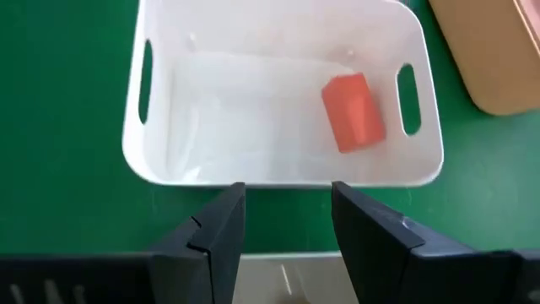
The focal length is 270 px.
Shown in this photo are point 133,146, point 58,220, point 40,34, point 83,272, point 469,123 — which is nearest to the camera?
point 83,272

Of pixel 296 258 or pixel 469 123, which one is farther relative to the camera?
pixel 469 123

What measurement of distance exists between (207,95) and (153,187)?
88 millimetres

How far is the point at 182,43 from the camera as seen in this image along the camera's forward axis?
0.230 meters

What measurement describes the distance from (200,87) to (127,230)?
12.7 centimetres

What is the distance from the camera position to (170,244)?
0.060 metres

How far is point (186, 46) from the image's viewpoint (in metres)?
0.235

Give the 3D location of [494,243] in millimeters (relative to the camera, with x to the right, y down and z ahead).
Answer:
(208, 86, 251)

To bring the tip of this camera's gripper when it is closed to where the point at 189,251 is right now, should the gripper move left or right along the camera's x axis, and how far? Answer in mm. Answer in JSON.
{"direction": "left", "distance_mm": 27}

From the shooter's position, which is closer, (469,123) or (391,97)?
(391,97)

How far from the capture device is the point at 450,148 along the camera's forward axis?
0.267 metres

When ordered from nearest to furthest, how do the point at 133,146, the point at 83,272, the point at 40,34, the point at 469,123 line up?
the point at 83,272 → the point at 133,146 → the point at 40,34 → the point at 469,123

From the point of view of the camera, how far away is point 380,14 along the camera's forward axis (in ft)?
0.680

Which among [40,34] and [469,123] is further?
[469,123]

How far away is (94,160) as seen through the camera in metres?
0.210

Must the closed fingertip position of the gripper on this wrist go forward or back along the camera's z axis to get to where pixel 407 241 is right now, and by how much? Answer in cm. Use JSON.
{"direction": "back", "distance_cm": 4.7}

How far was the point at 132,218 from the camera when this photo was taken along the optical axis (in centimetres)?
20.5

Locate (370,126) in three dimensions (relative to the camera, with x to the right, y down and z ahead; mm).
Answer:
(83, -19, 221)

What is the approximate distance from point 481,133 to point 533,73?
73mm

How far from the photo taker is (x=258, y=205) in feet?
0.733

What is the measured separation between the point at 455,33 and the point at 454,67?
1.39 inches

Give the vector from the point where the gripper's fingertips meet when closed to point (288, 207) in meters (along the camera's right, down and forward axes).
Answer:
(0.006, 0.029, 0.118)

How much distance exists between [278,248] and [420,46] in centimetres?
18.4

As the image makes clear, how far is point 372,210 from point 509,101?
268 mm

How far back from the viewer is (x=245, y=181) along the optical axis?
0.740ft

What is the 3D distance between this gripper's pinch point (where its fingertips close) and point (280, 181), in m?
0.121

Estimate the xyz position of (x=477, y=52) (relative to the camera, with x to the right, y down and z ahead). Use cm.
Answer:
(20.2, -9.4, 26.2)
